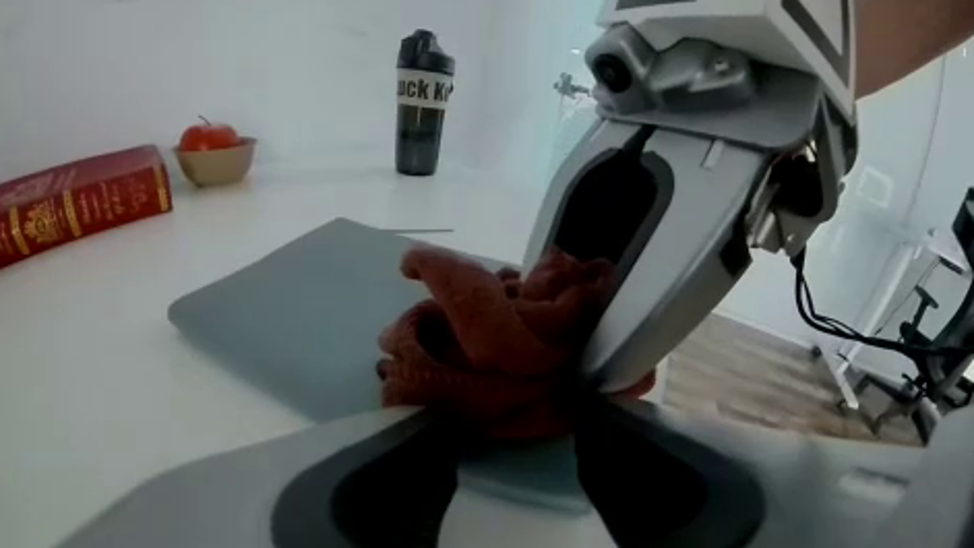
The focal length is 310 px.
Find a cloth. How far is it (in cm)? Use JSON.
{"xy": [493, 338], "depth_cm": 9.2}
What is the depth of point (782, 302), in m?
1.797
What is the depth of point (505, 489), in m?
0.092
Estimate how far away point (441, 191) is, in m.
0.425
